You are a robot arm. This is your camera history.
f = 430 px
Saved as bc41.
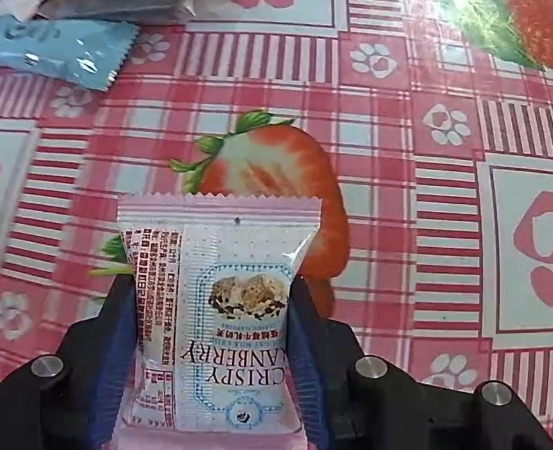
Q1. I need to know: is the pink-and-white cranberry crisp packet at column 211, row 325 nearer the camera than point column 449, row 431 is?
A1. no

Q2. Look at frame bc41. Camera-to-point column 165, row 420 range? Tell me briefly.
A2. Estimated at 4.3 inches.

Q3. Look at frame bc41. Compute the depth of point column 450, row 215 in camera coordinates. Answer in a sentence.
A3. Its depth is about 5.7 inches.

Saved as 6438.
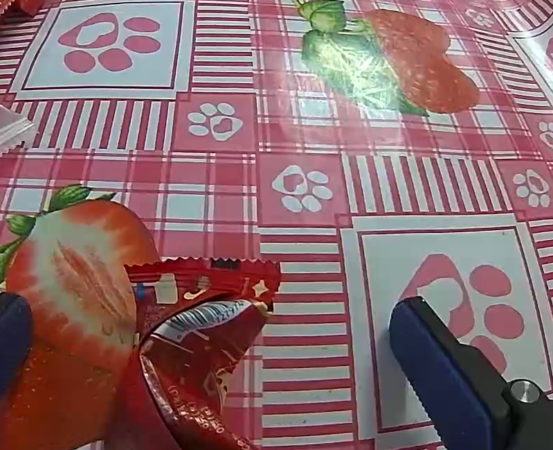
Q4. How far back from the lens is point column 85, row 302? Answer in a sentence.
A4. It's roughly 4.4 inches from the lens.

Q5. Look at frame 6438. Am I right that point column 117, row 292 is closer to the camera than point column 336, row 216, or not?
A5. yes

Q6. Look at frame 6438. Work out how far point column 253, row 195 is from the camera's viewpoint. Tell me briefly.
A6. Close to 5.4 inches.

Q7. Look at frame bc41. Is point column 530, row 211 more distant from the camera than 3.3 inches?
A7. yes

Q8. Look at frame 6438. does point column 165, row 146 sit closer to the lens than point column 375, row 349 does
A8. no

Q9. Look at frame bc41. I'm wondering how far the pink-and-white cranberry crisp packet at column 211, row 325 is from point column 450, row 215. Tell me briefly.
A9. 3.6 inches

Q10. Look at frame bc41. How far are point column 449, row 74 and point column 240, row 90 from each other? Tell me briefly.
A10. About 3.5 inches apart.

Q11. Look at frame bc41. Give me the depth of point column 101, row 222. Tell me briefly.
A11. Approximately 5.8 inches.

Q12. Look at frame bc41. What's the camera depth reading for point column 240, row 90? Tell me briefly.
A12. About 6.4 inches.

